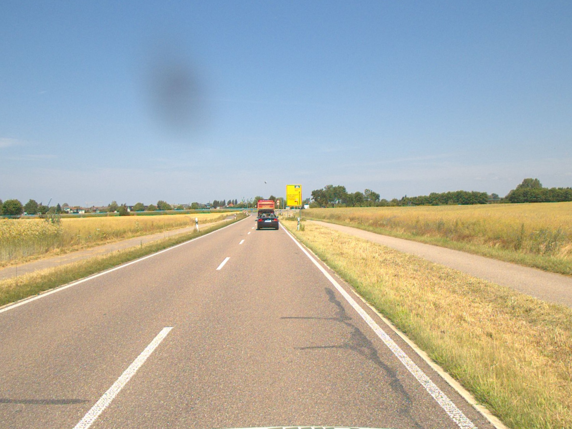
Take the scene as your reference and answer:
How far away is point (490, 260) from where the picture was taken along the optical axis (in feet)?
63.4

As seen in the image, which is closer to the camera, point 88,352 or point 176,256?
point 88,352

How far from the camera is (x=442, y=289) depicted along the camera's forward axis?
475 inches

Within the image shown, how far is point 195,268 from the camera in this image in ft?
51.2

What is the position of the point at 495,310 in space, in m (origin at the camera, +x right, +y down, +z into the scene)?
(3.63, 1.58, 10.12)

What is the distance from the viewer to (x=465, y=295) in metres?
11.6

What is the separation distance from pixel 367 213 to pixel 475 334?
2400 inches

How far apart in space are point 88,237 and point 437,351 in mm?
34951

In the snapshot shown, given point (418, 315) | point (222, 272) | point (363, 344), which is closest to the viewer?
point (363, 344)

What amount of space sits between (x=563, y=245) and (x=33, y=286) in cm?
1648

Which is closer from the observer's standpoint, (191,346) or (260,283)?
(191,346)

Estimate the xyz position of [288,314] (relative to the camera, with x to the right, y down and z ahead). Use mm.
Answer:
(44, 1424, 8687)

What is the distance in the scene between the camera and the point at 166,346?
21.6 feet

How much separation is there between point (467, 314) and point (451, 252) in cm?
1455

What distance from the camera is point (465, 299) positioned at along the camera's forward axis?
11.2 metres

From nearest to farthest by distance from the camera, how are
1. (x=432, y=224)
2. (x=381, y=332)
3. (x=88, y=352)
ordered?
(x=88, y=352)
(x=381, y=332)
(x=432, y=224)

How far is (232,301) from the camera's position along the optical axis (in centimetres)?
1003

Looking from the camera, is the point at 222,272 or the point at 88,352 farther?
the point at 222,272

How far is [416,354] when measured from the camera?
641cm

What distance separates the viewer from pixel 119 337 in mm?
7199

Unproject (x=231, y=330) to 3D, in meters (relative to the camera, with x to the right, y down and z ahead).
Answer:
(-0.70, 1.44, 7.59)

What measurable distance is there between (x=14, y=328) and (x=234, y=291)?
4.14 metres

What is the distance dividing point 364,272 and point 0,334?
8979 mm
